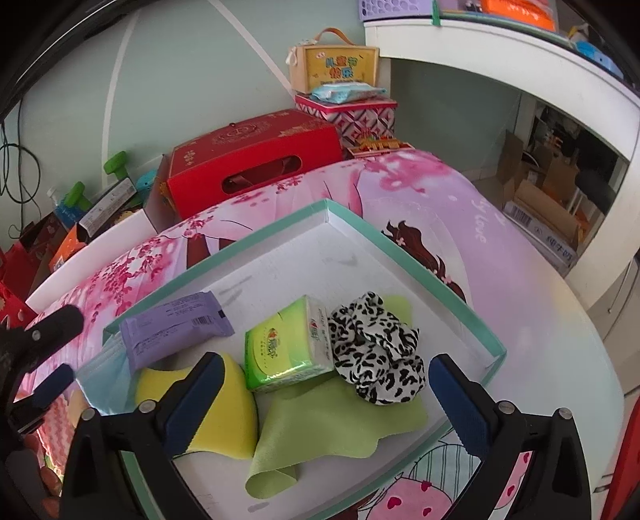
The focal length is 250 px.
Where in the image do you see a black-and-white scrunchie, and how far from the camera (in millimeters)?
[380, 348], 141 millimeters

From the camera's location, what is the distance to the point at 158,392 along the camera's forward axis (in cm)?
14.0

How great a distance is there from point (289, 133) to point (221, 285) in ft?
1.066

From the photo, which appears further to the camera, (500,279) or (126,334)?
(500,279)

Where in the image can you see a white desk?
(520, 60)

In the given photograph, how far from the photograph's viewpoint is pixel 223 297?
0.227 m

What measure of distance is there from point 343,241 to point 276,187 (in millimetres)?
159

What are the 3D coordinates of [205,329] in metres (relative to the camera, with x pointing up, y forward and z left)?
(-0.039, 0.186, 0.099)

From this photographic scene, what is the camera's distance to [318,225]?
0.273 metres

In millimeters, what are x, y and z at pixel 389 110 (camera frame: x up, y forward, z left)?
(419, 478, -160)

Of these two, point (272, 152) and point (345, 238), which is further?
point (272, 152)

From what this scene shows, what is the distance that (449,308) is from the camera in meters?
0.179

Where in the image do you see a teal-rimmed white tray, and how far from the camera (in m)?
(411, 266), 0.201 m

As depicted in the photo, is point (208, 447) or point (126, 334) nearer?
point (208, 447)

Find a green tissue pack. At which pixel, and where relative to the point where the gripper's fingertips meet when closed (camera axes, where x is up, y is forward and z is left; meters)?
[284,352], offset (-0.005, 0.012, 0.025)

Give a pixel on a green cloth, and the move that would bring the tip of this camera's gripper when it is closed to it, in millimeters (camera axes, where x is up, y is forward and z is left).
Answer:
(336, 424), offset (-48, -1, -6)

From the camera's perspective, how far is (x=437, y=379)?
0.313 feet

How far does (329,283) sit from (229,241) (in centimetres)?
13.9

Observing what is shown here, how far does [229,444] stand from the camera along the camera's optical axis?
12.1 centimetres

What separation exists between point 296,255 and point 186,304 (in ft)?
0.393

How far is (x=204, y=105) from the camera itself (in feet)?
1.467

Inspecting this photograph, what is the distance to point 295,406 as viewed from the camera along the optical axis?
0.138 metres

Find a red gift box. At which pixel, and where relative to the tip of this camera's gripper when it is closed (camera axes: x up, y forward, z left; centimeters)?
[256, 160], offset (25.5, 26.1, 12.2)
